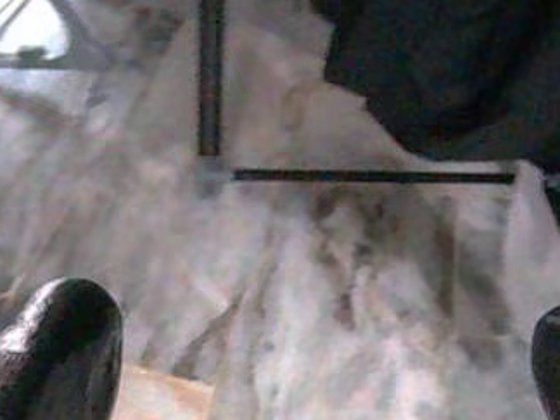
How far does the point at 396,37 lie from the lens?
1.763ft

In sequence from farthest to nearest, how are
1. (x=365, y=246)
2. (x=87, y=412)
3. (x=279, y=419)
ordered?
(x=365, y=246), (x=279, y=419), (x=87, y=412)

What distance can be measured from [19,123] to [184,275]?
413 mm

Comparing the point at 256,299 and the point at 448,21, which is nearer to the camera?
the point at 448,21

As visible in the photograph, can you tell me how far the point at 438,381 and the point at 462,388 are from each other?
3.3cm

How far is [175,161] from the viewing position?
114.1 cm

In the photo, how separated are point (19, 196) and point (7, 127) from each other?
0.540 ft

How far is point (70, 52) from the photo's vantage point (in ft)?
3.881

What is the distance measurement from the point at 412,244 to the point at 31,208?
0.566m

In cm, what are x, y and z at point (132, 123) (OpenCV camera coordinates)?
(-24.6, -14.1, 119.5)

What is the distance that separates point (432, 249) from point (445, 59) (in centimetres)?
57.8

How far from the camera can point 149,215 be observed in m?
1.047

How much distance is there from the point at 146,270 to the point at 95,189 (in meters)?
0.179

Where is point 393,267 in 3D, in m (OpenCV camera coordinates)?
(0.168, 0.086, 1.034)

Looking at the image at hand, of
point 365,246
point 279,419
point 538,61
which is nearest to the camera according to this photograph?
point 538,61

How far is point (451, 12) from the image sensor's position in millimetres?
513

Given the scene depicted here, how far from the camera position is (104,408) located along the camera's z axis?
3.65 inches

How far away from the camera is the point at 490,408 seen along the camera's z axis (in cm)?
88.0

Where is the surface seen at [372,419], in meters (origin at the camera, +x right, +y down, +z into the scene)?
(0.115, 0.260, 0.848)

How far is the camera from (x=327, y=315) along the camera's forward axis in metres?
0.954

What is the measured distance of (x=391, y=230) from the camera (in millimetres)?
1088

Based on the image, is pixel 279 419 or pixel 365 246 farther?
pixel 365 246

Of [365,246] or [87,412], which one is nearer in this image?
[87,412]
